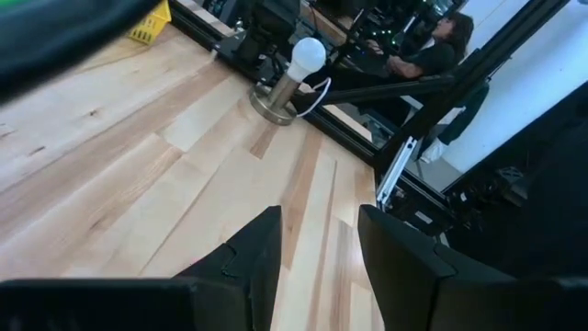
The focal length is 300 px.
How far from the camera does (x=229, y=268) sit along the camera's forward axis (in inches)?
2.44

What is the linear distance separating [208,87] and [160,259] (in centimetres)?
32.4

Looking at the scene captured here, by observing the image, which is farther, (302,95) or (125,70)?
(302,95)

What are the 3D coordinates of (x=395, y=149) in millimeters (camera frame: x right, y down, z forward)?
(212, -40, 634)

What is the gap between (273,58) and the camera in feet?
1.980

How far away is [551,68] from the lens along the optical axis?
119.03 inches

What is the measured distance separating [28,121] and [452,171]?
3839 mm

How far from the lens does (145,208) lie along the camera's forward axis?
0.289 metres

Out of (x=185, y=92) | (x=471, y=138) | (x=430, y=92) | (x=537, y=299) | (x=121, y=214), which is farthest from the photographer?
(x=471, y=138)

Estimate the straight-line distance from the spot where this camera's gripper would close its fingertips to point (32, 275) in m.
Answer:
0.223

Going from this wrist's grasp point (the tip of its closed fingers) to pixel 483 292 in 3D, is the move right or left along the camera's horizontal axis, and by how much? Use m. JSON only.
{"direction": "right", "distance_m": 0.020}

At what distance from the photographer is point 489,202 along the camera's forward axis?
25.86 inches

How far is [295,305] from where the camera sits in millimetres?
311

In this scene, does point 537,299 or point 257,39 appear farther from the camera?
point 257,39

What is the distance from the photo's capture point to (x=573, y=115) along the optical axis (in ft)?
7.292

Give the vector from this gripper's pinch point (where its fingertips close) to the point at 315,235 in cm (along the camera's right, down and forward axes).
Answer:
(1.7, 7.3, 29.6)

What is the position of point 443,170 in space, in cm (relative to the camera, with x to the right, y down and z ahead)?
(170.9, 2.6, 343.5)

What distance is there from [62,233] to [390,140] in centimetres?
57.2

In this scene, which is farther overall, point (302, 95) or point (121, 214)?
point (302, 95)

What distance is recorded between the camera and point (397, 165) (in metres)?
0.602

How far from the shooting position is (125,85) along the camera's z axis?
390 mm

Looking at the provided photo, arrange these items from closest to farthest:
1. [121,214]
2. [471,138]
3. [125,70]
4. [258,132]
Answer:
[121,214] → [125,70] → [258,132] → [471,138]

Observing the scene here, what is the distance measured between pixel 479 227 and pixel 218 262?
0.780 meters

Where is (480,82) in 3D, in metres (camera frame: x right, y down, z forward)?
(0.330, -0.154, 0.529)

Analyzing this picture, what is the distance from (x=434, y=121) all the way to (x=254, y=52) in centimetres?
38.1

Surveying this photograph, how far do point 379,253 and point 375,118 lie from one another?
2.290 metres

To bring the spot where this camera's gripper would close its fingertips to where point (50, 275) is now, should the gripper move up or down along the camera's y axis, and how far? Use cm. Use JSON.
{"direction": "down", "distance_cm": 5.8}
